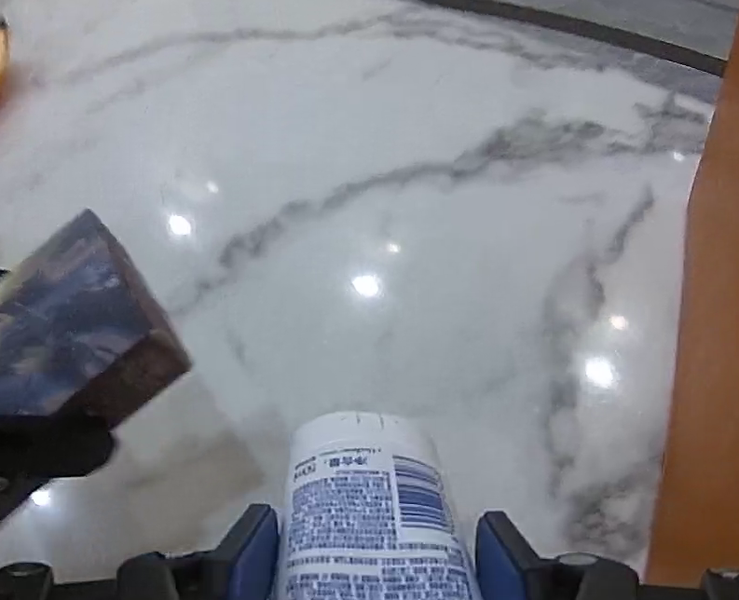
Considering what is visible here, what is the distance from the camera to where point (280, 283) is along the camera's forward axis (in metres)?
0.302

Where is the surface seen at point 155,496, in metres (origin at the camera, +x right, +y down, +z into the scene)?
(-0.082, 0.073, 0.250)

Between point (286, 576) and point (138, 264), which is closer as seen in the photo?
point (286, 576)

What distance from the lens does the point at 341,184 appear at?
0.333 m

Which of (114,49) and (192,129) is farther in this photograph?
(114,49)

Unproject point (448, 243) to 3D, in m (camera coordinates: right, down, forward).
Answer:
(0.034, -0.025, 0.303)

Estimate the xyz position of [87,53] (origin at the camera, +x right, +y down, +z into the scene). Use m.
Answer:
(-0.201, -0.180, 0.453)

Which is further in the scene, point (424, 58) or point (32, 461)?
point (424, 58)

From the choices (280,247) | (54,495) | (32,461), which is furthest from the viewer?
(280,247)

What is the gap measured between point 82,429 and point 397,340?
0.475 ft

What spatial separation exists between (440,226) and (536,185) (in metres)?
0.052

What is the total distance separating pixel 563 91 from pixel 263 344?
8.28 inches

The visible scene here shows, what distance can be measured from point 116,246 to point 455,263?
0.157m

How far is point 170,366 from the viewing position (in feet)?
0.563

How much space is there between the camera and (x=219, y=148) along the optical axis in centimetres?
36.3

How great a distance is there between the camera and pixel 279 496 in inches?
9.62

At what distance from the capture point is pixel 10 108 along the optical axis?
42.9cm

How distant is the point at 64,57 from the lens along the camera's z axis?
0.457m

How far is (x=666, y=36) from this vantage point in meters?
1.048

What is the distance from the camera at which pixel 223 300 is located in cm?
30.0

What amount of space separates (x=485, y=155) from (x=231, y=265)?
0.131 metres

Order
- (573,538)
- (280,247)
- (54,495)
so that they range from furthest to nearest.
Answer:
1. (280,247)
2. (54,495)
3. (573,538)

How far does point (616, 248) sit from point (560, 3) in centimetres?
100.3
